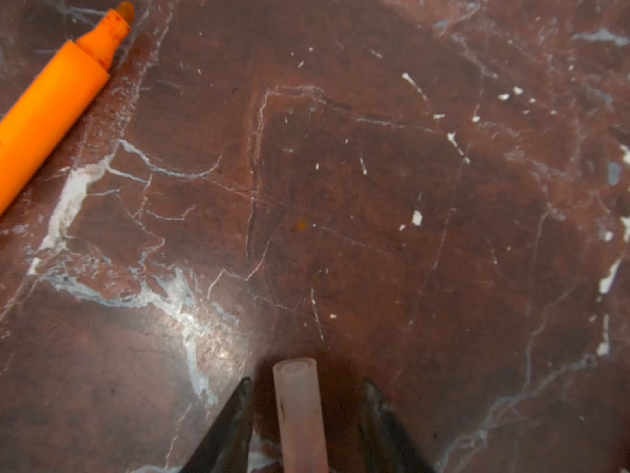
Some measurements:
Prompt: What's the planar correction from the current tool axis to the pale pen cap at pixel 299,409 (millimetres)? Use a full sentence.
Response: The gripper is lined up with the pale pen cap at pixel 299,409 once it moves 0 mm left and 4 mm down.

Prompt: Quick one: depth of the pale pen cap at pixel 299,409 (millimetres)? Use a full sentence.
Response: The pale pen cap at pixel 299,409 is at a depth of 93 mm.

